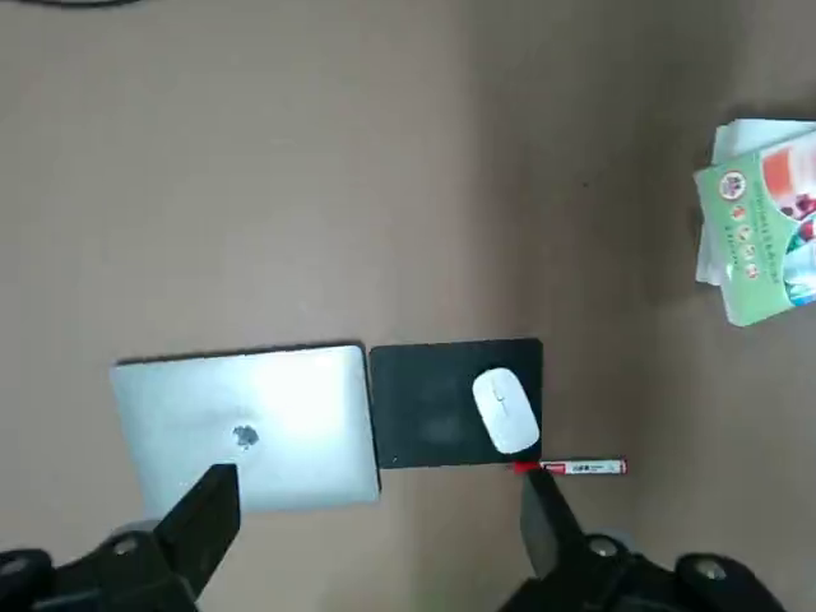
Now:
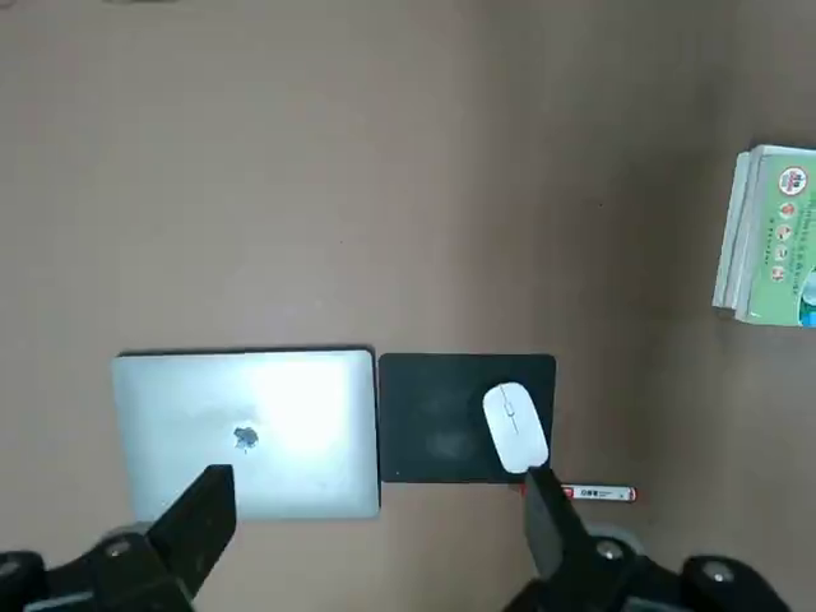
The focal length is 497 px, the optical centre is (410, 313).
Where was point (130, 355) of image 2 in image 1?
[127, 363]
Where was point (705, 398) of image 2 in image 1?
[691, 371]
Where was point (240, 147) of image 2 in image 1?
[215, 152]
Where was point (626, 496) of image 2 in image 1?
[617, 469]
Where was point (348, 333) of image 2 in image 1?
[337, 329]
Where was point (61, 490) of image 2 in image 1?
[75, 494]
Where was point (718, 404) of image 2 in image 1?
[703, 377]
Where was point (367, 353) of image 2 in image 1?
[357, 348]
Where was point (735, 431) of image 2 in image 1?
[720, 401]
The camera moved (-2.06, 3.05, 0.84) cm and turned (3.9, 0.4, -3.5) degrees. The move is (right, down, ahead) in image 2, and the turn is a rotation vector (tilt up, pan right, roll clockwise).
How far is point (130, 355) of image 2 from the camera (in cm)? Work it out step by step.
In image 1: (127, 363)
Lens distortion: small
Without the rotation = (127, 363) rotated by (-3.9, -0.4, 3.5) degrees = (116, 380)
Parallax in y = 380 - 355 = 25 px
Pixels from centre = 380 - 313 = 67 px
Depth = (focal length * move down - pixels from centre * move ahead) / parallax = (497 * 3.05 - 67 * 0.84) / 25 = (1515.85 - 56.28) / 25 = 1459.57 / 25 = 58.4 cm
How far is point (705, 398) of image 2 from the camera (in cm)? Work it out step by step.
In image 1: (691, 371)
Lens distortion: small
Without the rotation = (691, 371) rotated by (-3.9, -0.4, 3.5) degrees = (685, 422)
Parallax in y = 422 - 398 = 24 px
Pixels from centre = 422 - 313 = 109 px
Depth = (focal length * move down - pixels from centre * move ahead) / parallax = (497 * 3.05 - 109 * 0.84) / 24 = (1515.85 - 91.56) / 24 = 1424.29 / 24 = 59.3 cm
